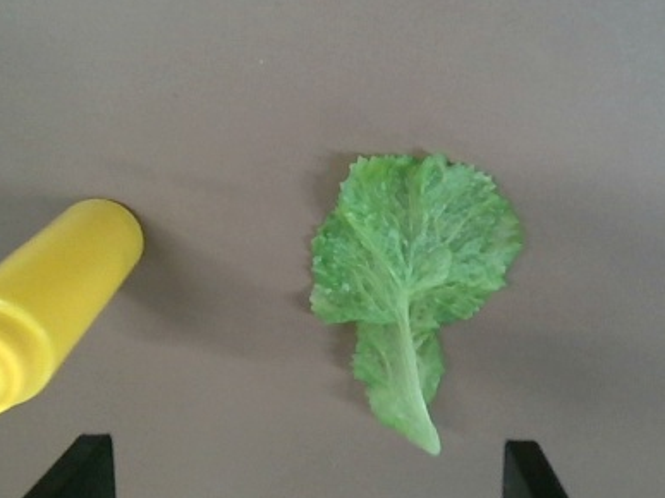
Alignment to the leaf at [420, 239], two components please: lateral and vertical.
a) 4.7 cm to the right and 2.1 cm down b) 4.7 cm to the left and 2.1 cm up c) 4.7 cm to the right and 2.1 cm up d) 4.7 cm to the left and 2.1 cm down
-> c
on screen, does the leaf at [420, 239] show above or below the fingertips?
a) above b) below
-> a
